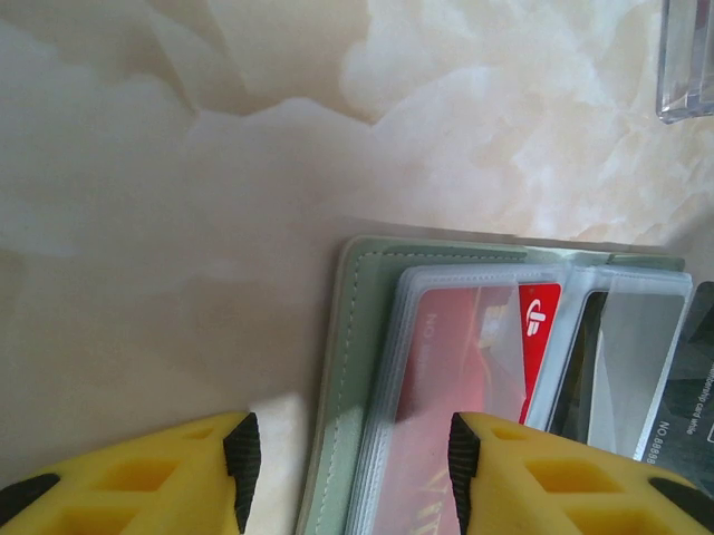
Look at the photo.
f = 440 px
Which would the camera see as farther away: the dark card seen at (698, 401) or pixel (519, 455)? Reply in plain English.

My answer is the dark card seen at (698, 401).

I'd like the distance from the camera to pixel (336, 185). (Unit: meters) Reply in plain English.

It's 0.087 m away.

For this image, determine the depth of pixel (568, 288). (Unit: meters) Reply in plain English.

I'd say 0.125 m.

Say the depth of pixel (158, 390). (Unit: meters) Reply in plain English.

Depth: 0.080 m.

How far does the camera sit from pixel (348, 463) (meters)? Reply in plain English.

The depth is 0.109 m.

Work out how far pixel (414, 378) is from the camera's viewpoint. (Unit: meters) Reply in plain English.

Roughly 0.100 m from the viewpoint.

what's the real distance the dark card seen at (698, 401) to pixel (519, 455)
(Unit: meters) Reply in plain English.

Around 0.153 m, point to point.

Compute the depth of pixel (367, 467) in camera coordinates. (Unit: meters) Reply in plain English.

I'd say 0.104 m.

